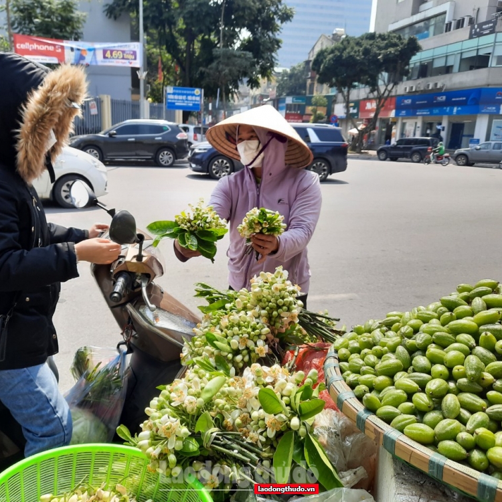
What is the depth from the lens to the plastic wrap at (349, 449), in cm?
143.2
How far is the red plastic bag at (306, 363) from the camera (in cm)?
181.2
